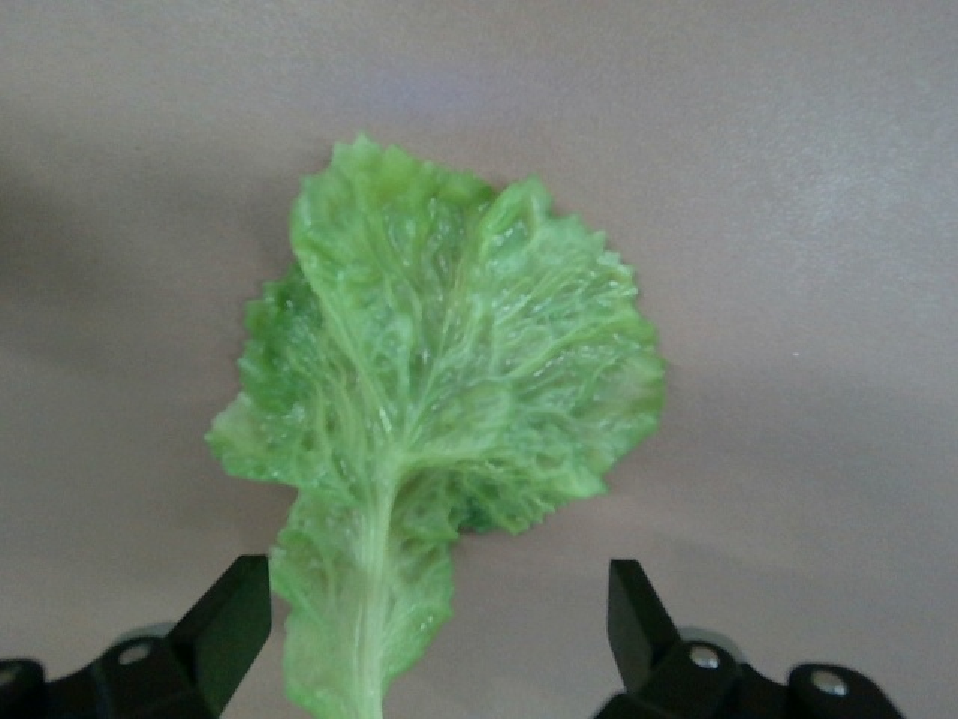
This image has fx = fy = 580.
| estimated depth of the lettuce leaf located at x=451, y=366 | 15.0 centimetres |
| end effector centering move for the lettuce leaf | right 0.3 centimetres, up 6.0 centimetres |
